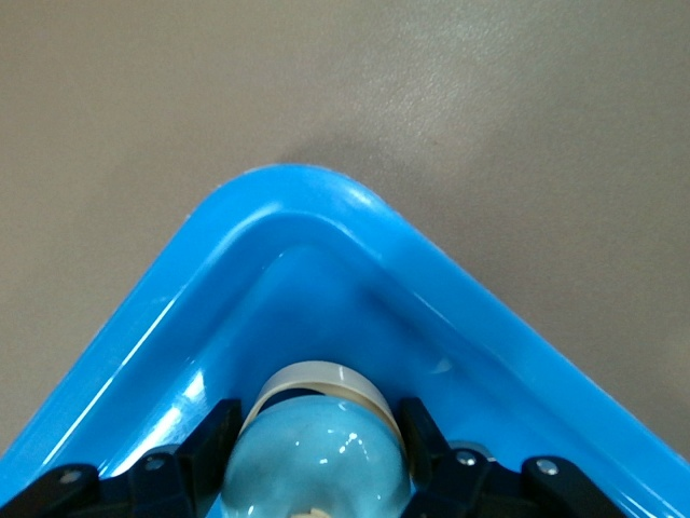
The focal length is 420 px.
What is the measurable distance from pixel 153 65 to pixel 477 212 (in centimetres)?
12.5

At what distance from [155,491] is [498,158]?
0.140 metres

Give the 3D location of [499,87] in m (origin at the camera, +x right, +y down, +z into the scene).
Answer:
(0.052, -0.059, 0.141)

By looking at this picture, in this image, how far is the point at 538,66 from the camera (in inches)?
5.50

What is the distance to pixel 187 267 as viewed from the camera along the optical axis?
117mm

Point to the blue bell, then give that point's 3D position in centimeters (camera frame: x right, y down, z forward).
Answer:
[318, 459], at (-0.8, 5.7, 11.9)

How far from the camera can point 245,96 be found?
5.71 inches

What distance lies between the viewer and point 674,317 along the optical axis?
14.7 centimetres

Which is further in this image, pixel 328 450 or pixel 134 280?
pixel 134 280

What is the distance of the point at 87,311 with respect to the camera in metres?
0.156

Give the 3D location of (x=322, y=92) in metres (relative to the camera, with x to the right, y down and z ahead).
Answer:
(-0.008, -0.058, 0.144)

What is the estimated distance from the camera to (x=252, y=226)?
4.63 inches

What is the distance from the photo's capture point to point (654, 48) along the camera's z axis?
13.8 centimetres

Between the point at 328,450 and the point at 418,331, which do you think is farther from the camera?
the point at 418,331

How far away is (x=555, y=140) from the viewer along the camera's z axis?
5.60 inches

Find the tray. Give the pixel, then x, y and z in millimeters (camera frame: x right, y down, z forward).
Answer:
(163, 313), at (-52, 15, 118)

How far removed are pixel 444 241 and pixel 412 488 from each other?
0.083 meters

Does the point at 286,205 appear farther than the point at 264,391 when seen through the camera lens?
No

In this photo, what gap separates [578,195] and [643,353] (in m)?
0.062
